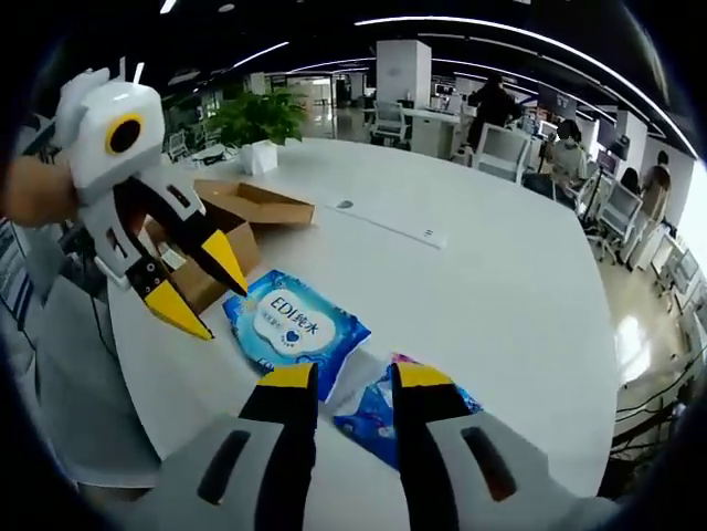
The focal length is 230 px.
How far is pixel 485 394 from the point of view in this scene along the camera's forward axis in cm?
21.7

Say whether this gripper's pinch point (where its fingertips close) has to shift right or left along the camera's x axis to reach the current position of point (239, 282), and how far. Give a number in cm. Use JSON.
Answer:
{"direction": "left", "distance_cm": 9.1}

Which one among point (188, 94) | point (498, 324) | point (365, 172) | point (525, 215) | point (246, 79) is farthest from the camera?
point (246, 79)

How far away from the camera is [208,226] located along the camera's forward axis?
0.452 feet

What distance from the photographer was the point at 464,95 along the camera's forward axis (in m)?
3.896

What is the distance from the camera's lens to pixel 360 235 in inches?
18.11

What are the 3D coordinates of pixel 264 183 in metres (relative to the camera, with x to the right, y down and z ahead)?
(-0.301, -0.258, 0.704)

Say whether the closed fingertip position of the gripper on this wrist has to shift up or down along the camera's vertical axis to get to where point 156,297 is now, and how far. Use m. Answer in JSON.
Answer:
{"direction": "up", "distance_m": 0.034}

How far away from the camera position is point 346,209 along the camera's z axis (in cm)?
54.0

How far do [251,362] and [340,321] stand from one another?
0.133m

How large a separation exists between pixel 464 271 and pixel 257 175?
2.475 ft

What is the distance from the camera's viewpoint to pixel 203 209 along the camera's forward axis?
14.2cm

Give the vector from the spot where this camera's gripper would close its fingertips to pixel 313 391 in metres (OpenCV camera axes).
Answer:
(-0.029, -0.001, -0.042)

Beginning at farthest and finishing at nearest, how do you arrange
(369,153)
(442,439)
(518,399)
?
(369,153), (518,399), (442,439)

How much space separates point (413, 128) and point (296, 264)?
309.9 centimetres

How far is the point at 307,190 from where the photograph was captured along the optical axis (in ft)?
2.065

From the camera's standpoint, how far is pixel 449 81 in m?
4.251

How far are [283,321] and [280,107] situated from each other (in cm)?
71.4

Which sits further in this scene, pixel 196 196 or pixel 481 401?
pixel 481 401

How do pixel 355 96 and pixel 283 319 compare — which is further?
pixel 355 96

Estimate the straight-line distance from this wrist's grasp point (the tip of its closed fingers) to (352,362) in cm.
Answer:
15.5

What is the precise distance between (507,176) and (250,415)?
2.261m

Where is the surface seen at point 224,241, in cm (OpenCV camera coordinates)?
(-9.1, -1.3, 14.4)

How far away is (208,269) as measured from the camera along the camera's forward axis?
143mm

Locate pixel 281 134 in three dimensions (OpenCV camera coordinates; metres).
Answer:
(-0.254, -0.434, 0.689)

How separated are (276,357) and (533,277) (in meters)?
0.459

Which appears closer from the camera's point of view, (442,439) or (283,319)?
(442,439)
